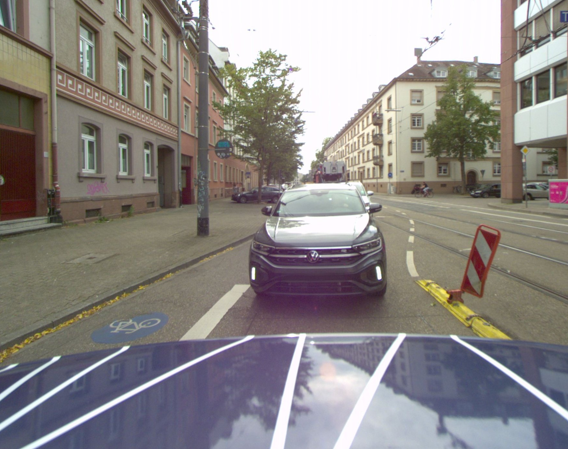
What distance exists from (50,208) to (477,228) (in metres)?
13.6

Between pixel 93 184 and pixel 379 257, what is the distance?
36.1 ft

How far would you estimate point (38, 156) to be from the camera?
865 centimetres

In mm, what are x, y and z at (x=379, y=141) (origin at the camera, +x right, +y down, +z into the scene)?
(14674, -12555, 42488)

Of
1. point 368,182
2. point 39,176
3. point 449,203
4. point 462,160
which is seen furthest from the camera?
point 368,182

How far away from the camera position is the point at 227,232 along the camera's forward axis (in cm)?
1028

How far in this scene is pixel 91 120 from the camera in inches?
418

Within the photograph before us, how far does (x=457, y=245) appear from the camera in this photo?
24.0 ft

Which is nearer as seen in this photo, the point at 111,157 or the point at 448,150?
the point at 111,157

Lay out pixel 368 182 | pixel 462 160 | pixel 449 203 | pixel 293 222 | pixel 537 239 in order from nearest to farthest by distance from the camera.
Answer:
pixel 293 222, pixel 537 239, pixel 449 203, pixel 462 160, pixel 368 182

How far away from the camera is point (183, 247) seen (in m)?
7.91

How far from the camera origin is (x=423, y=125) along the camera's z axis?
36.2 meters

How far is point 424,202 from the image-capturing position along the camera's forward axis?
926 inches

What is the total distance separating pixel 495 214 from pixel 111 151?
17.8m

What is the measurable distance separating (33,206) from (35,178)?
79cm

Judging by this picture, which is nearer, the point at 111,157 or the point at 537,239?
the point at 537,239

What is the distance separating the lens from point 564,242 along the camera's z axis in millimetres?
7393

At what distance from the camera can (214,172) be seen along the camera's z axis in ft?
89.4

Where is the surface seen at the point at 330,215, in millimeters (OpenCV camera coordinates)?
(877, -177, 5377)

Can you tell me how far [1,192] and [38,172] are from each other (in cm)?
110

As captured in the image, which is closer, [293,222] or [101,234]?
[293,222]

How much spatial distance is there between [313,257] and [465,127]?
32758mm

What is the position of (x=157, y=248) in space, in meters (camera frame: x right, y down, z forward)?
(-3.11, 0.56, 7.75)
